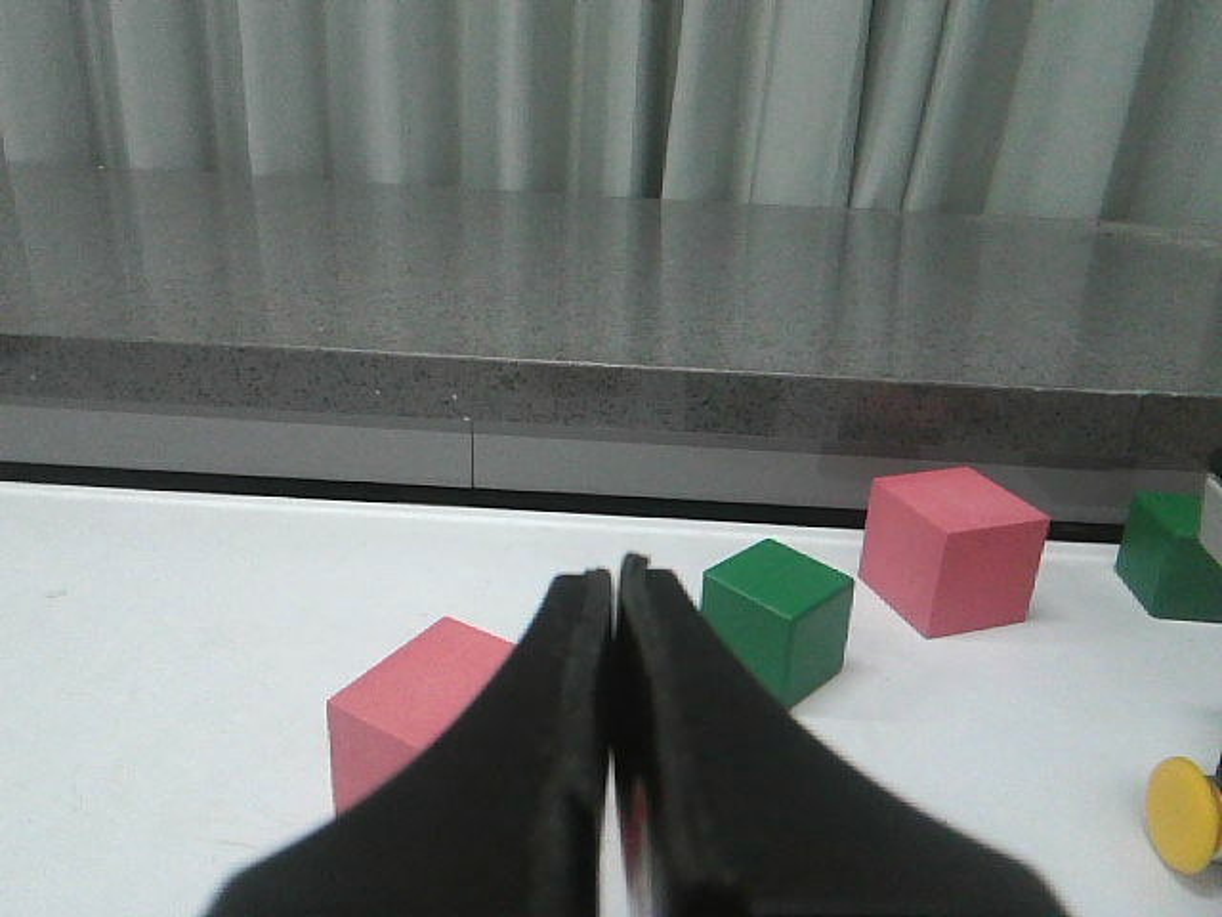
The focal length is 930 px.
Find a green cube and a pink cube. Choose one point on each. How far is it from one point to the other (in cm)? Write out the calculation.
Green cube: at (776, 616), depth ~ 39.0 cm
Pink cube: at (430, 715), depth ~ 30.3 cm
Offset across the image ~ 12.7 cm
Depth offset = 39.0 - 30.3 = 8.7 cm
Total distance = sqrt(offset across the image**2 + depth offset**2) = sqrt(12.7**2 + 8.7**2) = 15.4 cm
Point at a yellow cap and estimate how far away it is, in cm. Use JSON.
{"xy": [1184, 810], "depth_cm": 33.1}
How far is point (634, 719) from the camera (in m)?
0.098
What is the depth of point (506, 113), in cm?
111.3
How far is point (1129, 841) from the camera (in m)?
0.348
